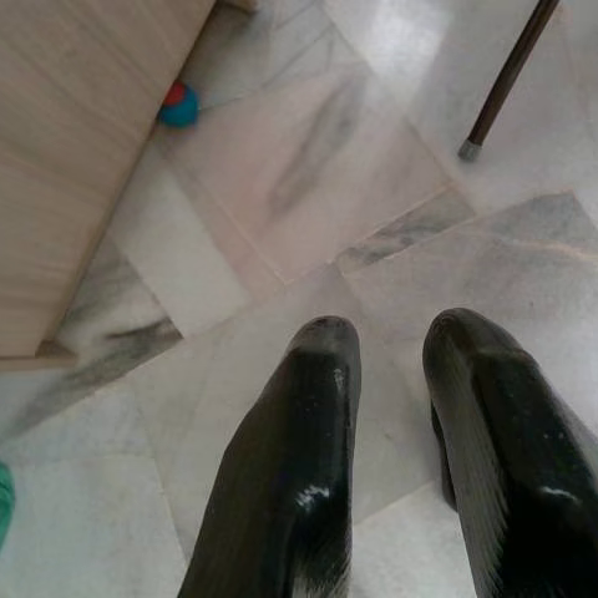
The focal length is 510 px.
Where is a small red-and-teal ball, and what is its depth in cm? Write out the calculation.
Location: (177, 102)
Edges: (171, 127), (191, 88)
Apparent size = √((191 - 171)² + (127 - 88)²) = 44 px
True size ≈ 6.2 cm
Depth = focal length · true size / apparent size = 510 · 6.2 / 44 = 71.9 cm
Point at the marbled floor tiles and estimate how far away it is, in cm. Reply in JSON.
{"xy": [366, 173], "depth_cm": 71.6}
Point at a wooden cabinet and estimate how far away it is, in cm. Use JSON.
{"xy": [55, 148], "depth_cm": 51.9}
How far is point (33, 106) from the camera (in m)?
0.470
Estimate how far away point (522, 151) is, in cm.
69.5
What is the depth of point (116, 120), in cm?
58.9
